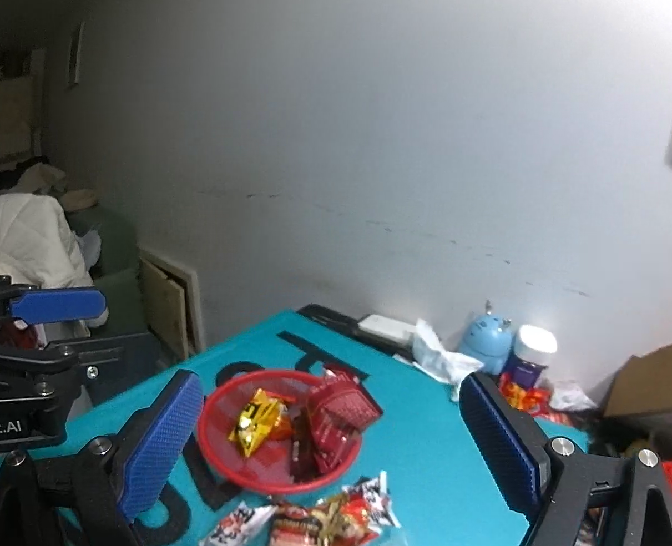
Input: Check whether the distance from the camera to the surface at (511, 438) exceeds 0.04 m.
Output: yep
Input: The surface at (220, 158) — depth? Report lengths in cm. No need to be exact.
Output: 77 cm.
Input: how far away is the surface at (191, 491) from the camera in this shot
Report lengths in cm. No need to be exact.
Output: It's about 29 cm away.
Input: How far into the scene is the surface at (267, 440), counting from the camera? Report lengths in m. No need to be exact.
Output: I'd say 0.37 m.
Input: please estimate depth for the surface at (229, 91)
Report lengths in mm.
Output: I'd estimate 691 mm.
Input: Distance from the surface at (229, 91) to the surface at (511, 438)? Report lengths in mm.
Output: Around 828 mm, point to point.
